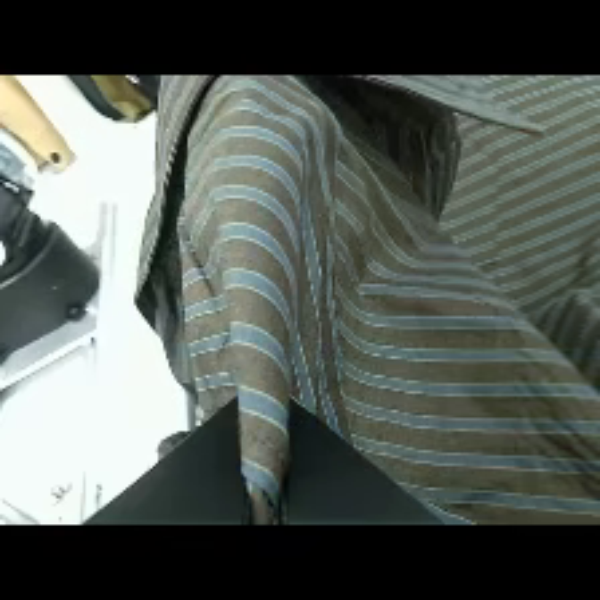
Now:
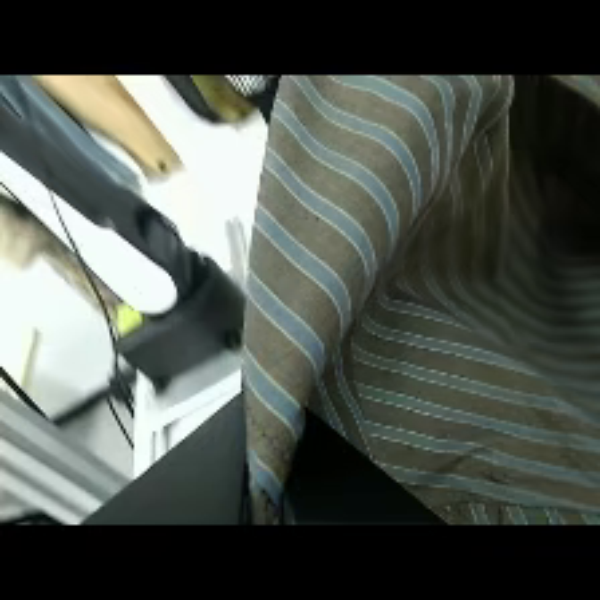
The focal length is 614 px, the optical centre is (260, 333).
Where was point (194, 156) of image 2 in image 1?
[89, 150]
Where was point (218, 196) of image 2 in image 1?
[101, 185]
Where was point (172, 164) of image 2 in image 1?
[66, 157]
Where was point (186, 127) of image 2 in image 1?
[86, 123]
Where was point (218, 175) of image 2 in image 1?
[106, 166]
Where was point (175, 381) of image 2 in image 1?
[13, 354]
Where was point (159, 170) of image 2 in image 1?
[52, 162]
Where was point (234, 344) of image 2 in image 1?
[77, 314]
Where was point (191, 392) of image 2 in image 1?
[26, 364]
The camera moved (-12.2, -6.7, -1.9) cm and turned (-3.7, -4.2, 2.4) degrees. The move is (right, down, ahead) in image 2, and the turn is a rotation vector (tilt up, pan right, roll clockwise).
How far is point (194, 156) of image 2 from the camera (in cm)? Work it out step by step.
Match in image 1: (89, 150)
Lens distortion: small
Corrected for the turn = (89, 150) rotated by (3.7, 4.2, -2.4) degrees = (125, 116)
Disparity in x = 125 - 194 = -69 px
Pixels from centre = 125 - 260 = -135 px
Depth = (focal length * move right - pixels from centre * move ahead) / disparity = (614 * (-12.2) - (-135) * (-1.9)) / (-69) = (-7490.8 - 256.5) / (-69) = -7747.3 / (-69) = 112.3 cm
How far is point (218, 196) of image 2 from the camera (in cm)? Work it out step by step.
Match in image 1: (101, 185)
Lens distortion: small
Corrected for the turn = (101, 185) rotated by (3.7, 4.2, -2.4) degrees = (139, 151)
Disparity in x = 139 - 218 = -79 px
Pixels from centre = 139 - 260 = -121 px
Depth = (focal length * move right - pixels from centre * move ahead) / disparity = (614 * (-12.2) - (-121) * (-1.9)) / (-79) = (-7490.8 - 229.9) / (-79) = -7720.7 / (-79) = 97.7 cm
